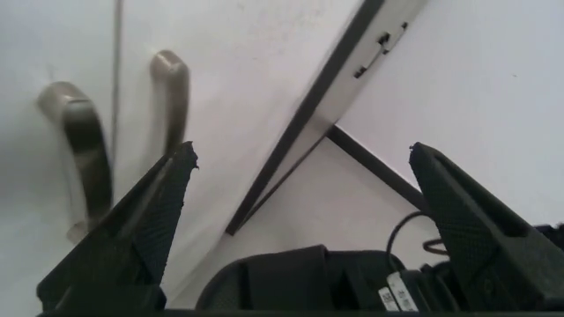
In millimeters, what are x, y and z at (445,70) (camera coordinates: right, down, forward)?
(505, -276, 868)

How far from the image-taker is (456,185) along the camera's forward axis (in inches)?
3.87

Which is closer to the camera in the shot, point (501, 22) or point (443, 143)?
point (501, 22)

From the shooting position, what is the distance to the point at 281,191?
0.963 m

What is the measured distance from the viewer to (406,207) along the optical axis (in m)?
1.218

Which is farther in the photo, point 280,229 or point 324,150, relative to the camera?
point 324,150

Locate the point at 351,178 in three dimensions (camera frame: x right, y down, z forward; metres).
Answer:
(0.288, 0.072, 1.162)

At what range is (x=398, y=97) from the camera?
976mm

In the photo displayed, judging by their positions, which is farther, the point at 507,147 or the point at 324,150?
the point at 324,150

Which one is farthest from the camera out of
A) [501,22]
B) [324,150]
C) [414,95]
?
[324,150]

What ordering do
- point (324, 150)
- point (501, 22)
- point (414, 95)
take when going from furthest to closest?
point (324, 150)
point (414, 95)
point (501, 22)

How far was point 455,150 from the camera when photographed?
38.32 inches

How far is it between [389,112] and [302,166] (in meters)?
0.367

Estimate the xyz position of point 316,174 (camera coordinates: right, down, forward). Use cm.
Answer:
(13.9, 5.3, 108.6)

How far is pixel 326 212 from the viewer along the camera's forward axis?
1.002 meters

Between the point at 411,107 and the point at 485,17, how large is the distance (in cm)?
31.3

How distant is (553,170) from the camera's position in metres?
0.868

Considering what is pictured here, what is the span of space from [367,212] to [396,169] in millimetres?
204

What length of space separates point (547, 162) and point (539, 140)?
0.081 meters

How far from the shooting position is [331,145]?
1218mm

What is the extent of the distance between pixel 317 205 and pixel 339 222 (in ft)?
0.322

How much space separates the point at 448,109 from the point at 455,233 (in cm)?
97.7

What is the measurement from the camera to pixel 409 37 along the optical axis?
2.839 feet
